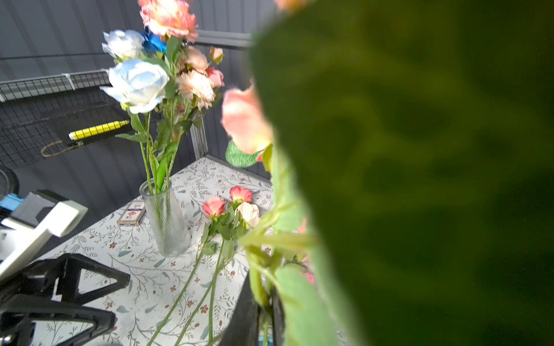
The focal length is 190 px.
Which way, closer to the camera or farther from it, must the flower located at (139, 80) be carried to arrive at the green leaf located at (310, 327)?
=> closer
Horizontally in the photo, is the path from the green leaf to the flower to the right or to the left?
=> left
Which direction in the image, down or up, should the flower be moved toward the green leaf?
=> down
